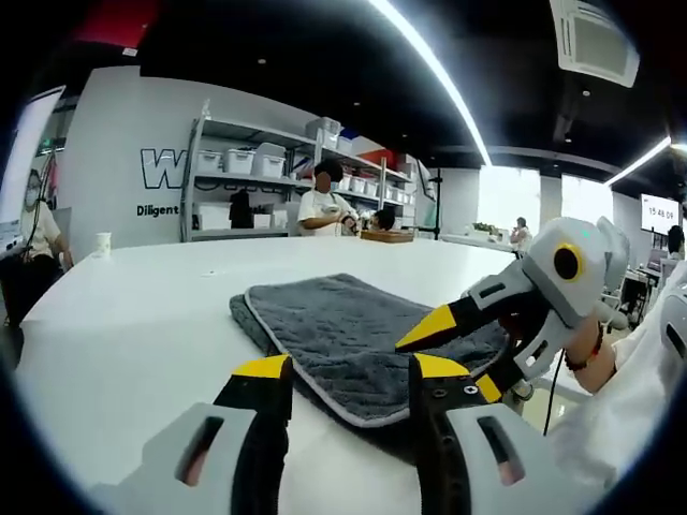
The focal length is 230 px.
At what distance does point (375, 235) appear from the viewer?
4.785ft

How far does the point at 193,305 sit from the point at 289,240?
0.857 meters

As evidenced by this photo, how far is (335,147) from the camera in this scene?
2.865 meters

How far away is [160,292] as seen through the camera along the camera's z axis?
30.5 cm

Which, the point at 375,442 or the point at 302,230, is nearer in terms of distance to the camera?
the point at 375,442

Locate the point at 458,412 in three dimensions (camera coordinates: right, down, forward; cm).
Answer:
(3.6, 5.0, 5.4)

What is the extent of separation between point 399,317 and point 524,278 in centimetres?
17.1

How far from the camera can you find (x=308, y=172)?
3.031m

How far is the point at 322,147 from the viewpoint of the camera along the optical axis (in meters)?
2.683

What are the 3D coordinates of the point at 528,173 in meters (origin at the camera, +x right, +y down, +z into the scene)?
(4.572, -2.109, 4.070)

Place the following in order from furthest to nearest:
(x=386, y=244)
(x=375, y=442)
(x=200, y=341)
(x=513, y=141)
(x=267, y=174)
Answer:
(x=513, y=141)
(x=267, y=174)
(x=386, y=244)
(x=200, y=341)
(x=375, y=442)

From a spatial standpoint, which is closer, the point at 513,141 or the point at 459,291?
the point at 459,291

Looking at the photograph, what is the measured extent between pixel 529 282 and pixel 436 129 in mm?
4511

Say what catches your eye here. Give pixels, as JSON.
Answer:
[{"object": "white table", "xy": [140, 322]}]

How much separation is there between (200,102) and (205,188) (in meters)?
1.124

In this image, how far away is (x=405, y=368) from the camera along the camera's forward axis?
0.176 metres

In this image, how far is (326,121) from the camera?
2.655 meters

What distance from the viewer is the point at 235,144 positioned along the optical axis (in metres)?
2.274
